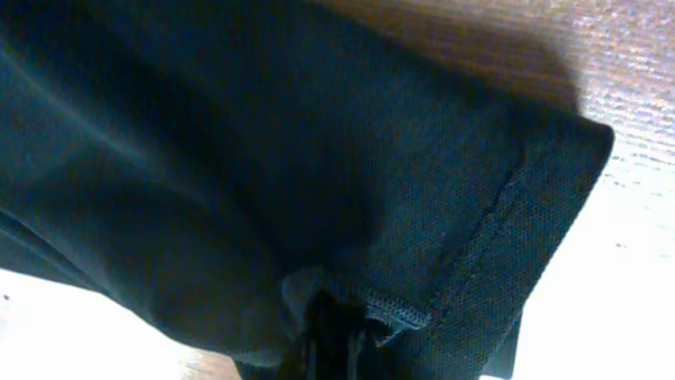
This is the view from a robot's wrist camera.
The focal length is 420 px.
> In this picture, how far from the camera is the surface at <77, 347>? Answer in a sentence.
That's 236 millimetres.
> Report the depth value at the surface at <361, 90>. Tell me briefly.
Approximately 128 millimetres.
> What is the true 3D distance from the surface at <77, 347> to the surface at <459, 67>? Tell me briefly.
About 255 millimetres, straight-line.
